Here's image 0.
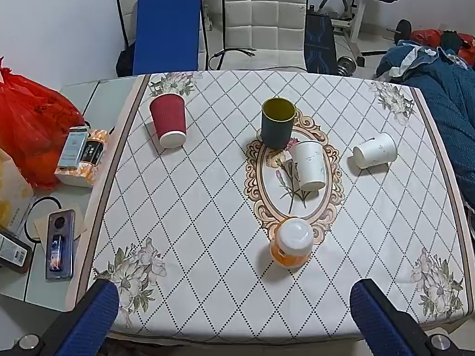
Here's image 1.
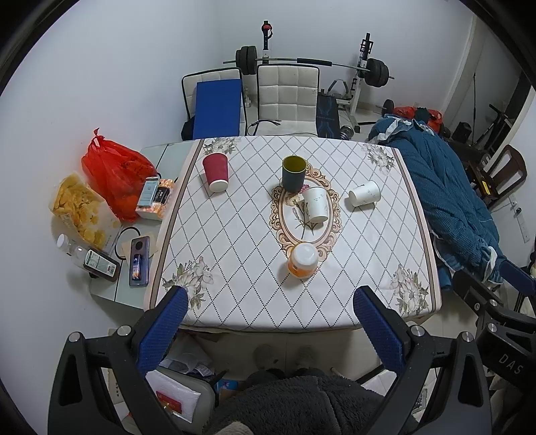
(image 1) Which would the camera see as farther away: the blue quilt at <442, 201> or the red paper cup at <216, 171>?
The blue quilt is farther.
